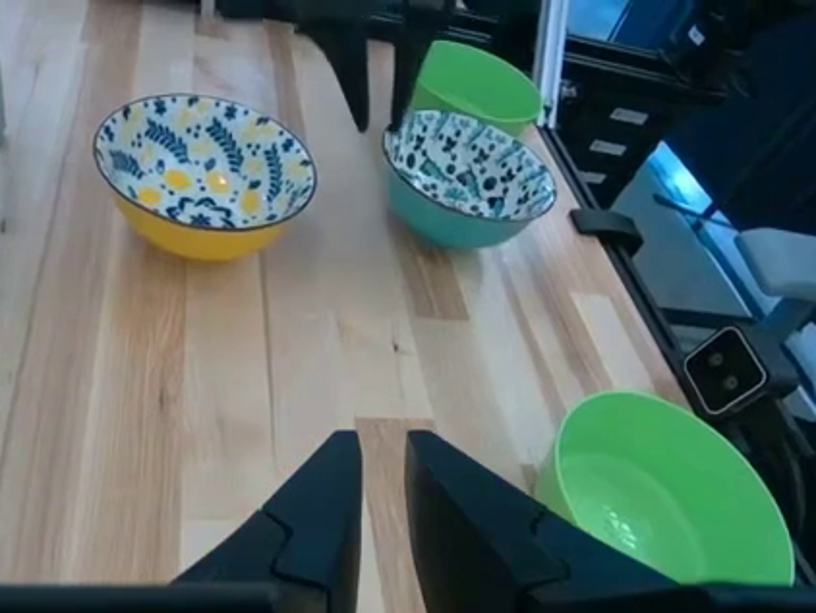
Along the camera's viewing axis, the green bowl at [648, 480] is 34.4 cm out.
Along the camera's viewing axis, the teal floral bowl at [472, 186] is 46.2 cm out.
Along the camera's viewing axis, the yellow-leaf bowl at [205, 167] is 39.7 cm out.
The span of the yellow-leaf bowl at [205, 167] from edge to edge is 11.5 cm.
A straight line from the green bowl at [648, 480] to the yellow-leaf bowl at [205, 167] would be 32.1 cm long.
